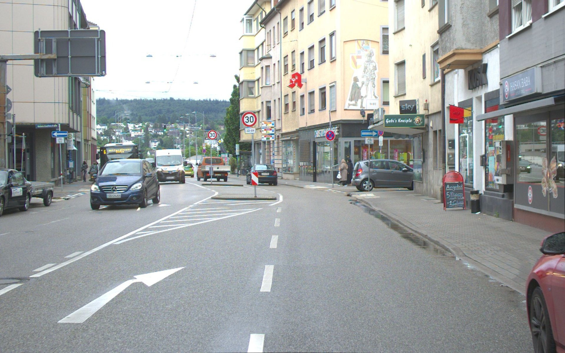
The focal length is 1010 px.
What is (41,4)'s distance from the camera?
5465 cm

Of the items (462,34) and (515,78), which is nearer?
(515,78)

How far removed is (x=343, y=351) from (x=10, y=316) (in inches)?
139

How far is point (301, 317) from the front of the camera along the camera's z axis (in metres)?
9.86

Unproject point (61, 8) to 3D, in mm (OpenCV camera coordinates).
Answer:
(-11957, -8949, 55078)

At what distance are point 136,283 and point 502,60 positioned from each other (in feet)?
51.8

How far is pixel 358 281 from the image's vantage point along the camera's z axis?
1290 cm

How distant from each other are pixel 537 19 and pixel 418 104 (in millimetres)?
17777

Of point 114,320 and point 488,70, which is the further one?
point 488,70

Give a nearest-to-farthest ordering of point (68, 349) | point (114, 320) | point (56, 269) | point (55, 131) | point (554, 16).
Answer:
point (68, 349), point (114, 320), point (56, 269), point (554, 16), point (55, 131)

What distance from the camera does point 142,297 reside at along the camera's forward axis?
445 inches

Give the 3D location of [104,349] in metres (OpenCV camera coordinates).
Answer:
(-1.44, 1.43, 8.22)

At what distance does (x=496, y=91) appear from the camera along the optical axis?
2656 cm

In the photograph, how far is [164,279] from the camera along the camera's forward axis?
13.1 metres

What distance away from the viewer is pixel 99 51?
39256 millimetres

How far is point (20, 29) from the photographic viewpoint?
54.2m

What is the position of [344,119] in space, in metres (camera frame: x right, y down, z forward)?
(3.91, -3.25, 61.38)

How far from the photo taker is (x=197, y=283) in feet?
41.0

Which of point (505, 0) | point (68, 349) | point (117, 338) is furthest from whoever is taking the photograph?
point (505, 0)

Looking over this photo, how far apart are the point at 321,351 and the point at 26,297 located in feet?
14.2

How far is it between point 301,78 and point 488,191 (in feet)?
145

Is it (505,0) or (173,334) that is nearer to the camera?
(173,334)

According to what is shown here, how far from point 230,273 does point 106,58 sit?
87.4ft
